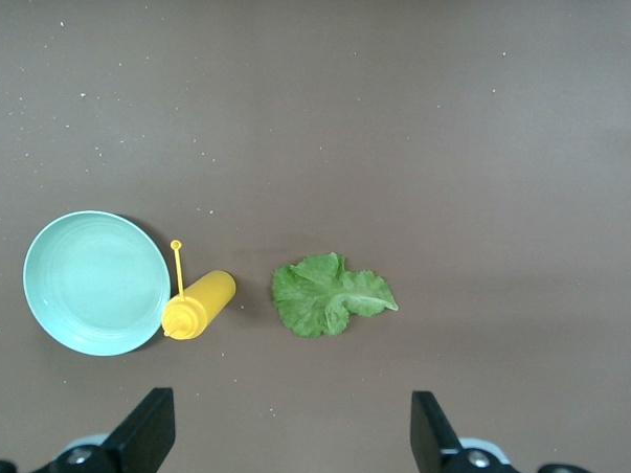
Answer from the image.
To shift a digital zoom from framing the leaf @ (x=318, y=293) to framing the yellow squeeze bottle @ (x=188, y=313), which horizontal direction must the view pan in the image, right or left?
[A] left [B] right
A
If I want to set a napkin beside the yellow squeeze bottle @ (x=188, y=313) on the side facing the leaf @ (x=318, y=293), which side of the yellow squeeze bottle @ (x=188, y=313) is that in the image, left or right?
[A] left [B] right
B
